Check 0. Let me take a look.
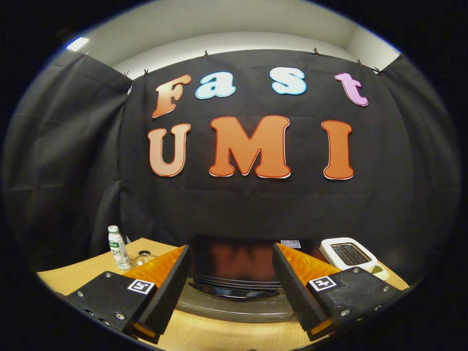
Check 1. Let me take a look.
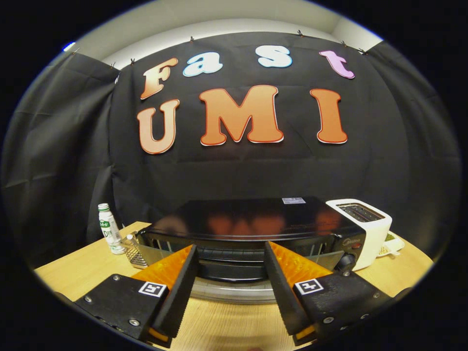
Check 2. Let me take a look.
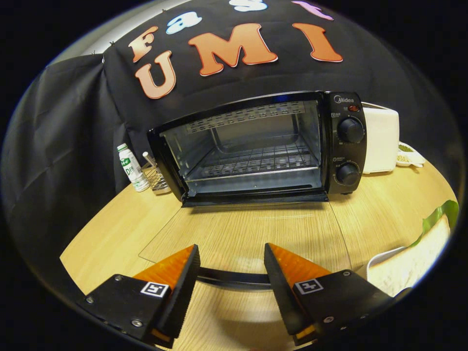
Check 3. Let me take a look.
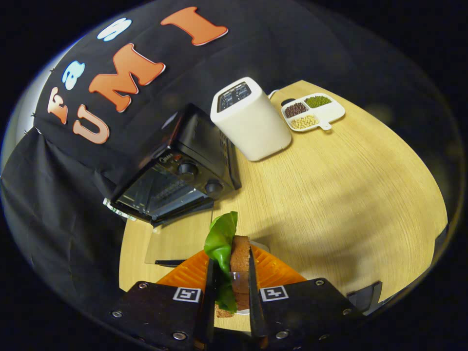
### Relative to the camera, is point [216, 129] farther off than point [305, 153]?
yes

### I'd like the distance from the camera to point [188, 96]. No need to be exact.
approx. 23 inches

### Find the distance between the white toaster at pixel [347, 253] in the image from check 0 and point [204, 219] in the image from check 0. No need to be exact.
approx. 23 inches

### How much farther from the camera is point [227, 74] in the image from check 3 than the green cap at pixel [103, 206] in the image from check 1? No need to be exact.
7 inches

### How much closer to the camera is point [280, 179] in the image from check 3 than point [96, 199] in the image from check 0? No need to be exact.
13 inches

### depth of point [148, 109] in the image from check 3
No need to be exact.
approx. 23 inches

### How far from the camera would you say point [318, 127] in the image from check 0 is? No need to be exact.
approx. 23 inches

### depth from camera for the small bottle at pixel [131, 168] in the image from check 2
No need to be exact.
approx. 16 inches

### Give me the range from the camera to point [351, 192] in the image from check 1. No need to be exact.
approx. 22 inches

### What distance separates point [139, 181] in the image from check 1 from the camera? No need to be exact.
approx. 29 inches

